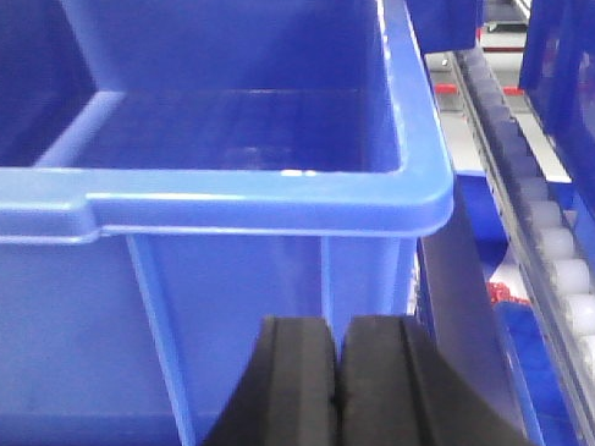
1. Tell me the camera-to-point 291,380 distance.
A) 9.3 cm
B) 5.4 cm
A) 9.3 cm
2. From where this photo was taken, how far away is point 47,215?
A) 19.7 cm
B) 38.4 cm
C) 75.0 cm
A) 19.7 cm
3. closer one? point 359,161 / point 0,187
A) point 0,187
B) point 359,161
A) point 0,187
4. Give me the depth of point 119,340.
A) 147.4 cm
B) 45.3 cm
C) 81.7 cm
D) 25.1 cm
D) 25.1 cm
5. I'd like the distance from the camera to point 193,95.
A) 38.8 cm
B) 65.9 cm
B) 65.9 cm
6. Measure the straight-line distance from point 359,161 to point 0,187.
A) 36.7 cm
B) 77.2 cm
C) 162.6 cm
A) 36.7 cm
